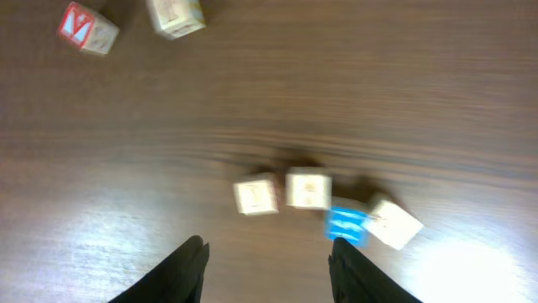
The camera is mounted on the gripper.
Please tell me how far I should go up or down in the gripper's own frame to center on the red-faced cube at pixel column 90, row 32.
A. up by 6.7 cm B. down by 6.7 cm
A
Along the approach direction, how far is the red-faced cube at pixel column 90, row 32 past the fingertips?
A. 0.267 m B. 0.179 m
B
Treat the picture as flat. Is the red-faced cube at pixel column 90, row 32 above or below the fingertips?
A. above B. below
A
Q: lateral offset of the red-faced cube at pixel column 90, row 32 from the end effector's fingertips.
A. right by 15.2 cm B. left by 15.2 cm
B
